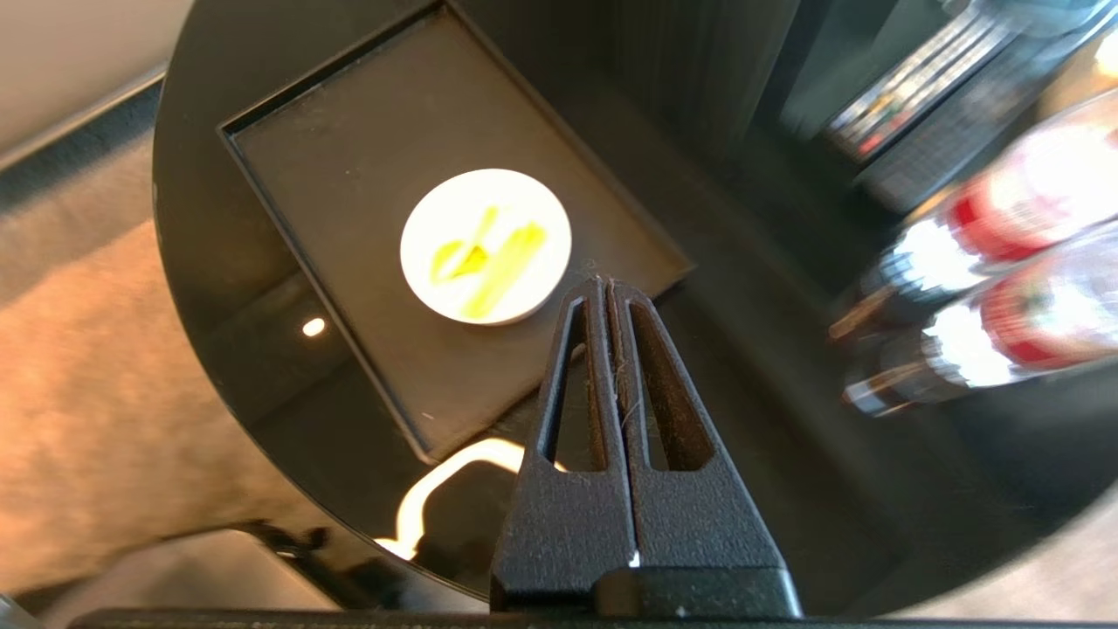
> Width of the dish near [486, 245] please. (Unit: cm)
13
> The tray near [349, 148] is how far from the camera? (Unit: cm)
50
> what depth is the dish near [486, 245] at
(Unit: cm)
45
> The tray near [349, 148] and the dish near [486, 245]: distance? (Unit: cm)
16
